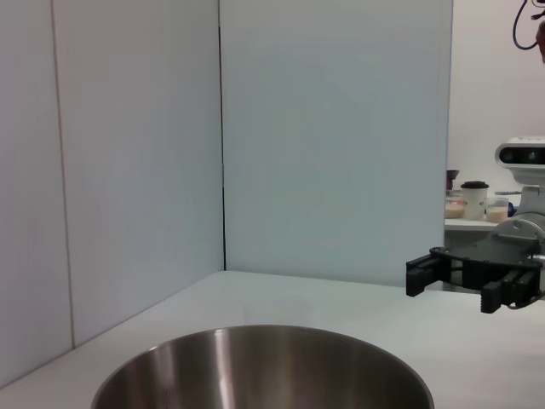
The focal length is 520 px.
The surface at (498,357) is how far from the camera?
approximately 58.6 cm
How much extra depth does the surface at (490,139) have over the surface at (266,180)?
approximately 112.5 cm
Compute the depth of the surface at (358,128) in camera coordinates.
approximately 86.0 cm
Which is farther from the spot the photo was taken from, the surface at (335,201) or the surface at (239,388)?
the surface at (335,201)
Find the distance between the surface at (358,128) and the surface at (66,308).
approximately 52.1 cm
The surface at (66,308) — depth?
approximately 61.8 cm
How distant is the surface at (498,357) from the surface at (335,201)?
approximately 38.2 cm
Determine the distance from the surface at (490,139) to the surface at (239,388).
approximately 190.8 cm
